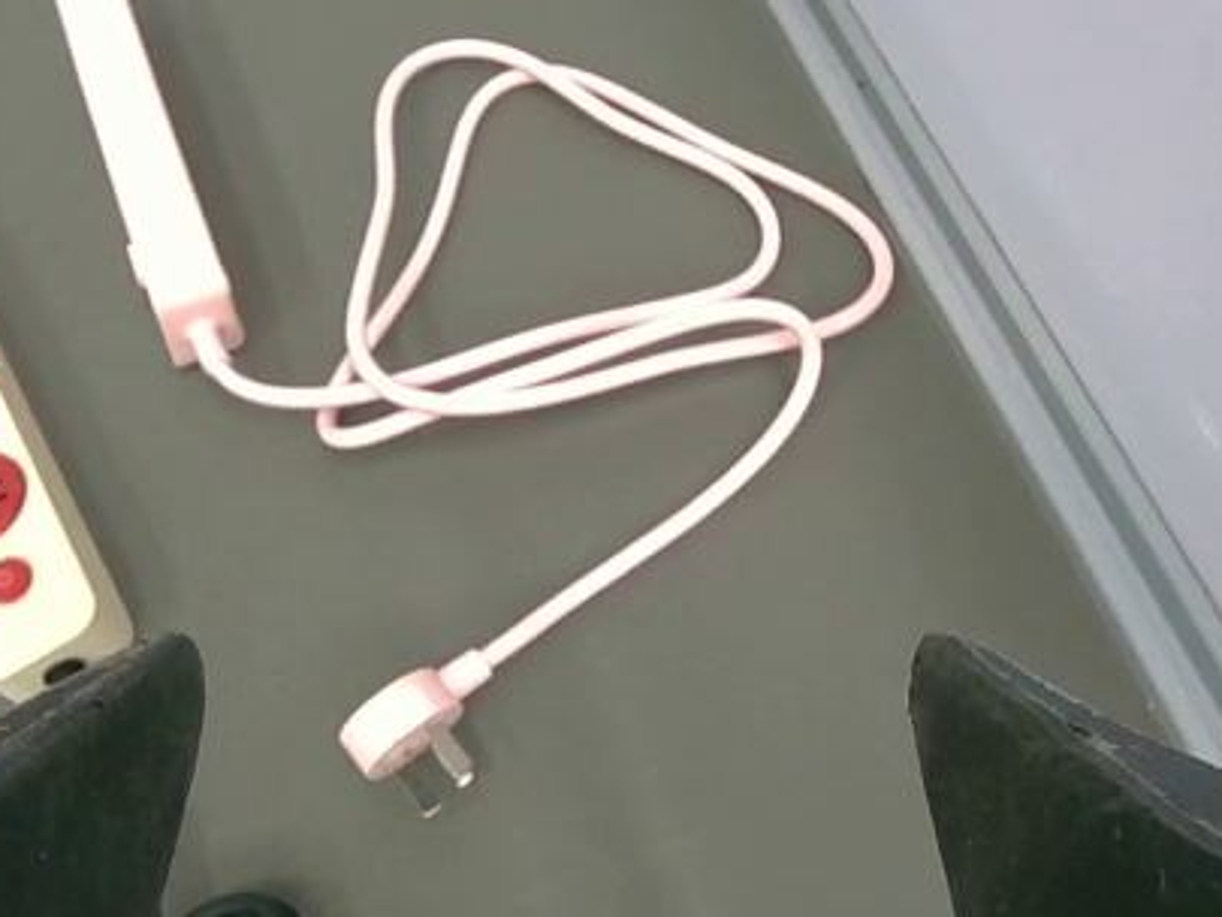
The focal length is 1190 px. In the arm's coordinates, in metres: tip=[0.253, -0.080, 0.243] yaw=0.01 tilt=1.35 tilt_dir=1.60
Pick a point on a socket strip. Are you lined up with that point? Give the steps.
Socket strip: at (31, 604)
Spot straight below the gripper: (633, 914)
Error right in the picture: about -0.193 m
Error up in the picture: about 0.093 m
Picture right, in the arm's axes = (cos(yaw), sin(yaw)) = (cos(0.01), sin(0.01)) = (1.000, 0.010)
Picture up, in the arm's axes = (-sin(yaw), cos(yaw)) = (-0.010, 1.000)
Move = error right * picture right + error up * picture up = -0.193 * (1.000, 0.010) + 0.093 * (-0.010, 1.000) = (-0.194, 0.091) m
Goal = tip + move = (0.253, -0.080) + (-0.194, 0.091) = (0.059, 0.011) m
Distance to move = sqrt((-0.194)^2 + 0.091^2) = 0.214 m
Lined up (within 0.02 m)? 0.214 >= 0.02, so no
